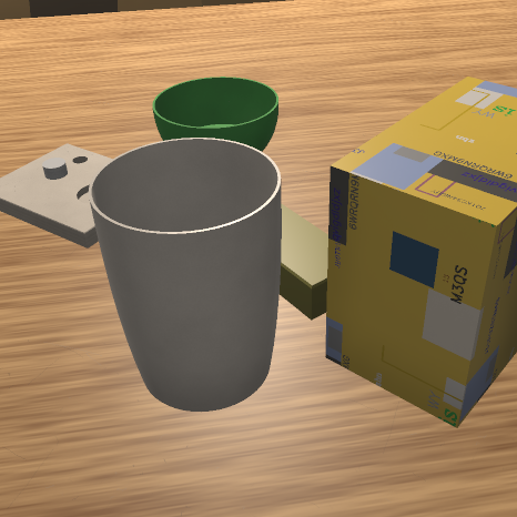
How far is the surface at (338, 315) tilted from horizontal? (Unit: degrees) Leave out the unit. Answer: 90
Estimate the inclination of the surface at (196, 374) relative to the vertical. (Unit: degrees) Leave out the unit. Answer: 6
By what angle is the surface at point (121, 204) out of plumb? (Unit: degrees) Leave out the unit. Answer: 1
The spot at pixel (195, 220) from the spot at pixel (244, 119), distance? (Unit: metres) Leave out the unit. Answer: 0.261
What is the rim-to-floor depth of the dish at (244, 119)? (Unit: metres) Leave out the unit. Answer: 0.038
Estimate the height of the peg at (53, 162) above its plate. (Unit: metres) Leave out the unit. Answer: 0.009
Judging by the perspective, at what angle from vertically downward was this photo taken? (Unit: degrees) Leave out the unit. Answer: 54
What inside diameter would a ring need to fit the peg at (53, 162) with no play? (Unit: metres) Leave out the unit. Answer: 0.017
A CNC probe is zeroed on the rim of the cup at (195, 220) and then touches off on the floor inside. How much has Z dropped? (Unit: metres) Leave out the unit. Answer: 0.112
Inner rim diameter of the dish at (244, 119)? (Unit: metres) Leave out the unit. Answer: 0.098
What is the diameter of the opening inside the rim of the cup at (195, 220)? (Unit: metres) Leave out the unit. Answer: 0.083
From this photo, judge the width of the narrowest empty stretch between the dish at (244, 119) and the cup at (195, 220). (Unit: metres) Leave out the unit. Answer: 0.167
